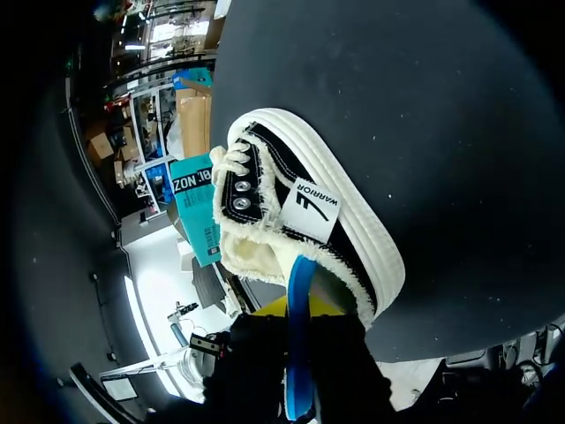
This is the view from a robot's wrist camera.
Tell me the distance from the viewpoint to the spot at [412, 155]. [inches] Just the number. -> 3.7
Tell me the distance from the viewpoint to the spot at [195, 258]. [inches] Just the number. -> 125.2
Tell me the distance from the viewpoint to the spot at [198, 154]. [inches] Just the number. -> 32.6
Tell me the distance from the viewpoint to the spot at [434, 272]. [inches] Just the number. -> 4.0
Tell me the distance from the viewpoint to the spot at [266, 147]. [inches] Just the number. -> 5.9
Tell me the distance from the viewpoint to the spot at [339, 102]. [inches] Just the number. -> 4.8
